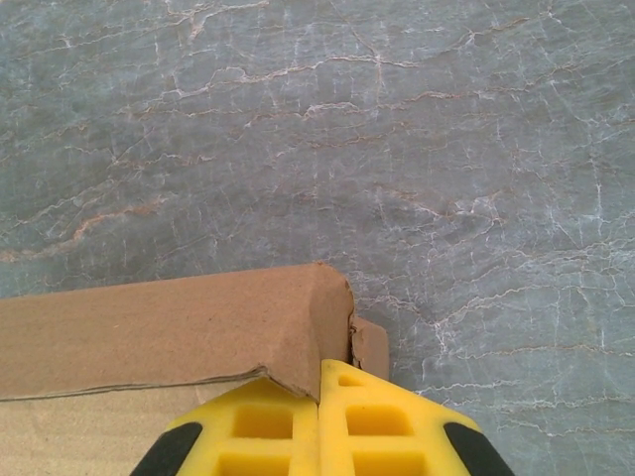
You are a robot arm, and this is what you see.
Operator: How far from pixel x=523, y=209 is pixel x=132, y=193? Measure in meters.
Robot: 0.297 m
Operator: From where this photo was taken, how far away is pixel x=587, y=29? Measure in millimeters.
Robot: 264 mm
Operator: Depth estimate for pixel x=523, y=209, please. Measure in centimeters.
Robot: 25.1 cm
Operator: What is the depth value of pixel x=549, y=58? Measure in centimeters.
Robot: 26.6 cm
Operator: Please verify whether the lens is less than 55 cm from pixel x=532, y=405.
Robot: yes
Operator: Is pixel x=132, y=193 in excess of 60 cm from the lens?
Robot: no
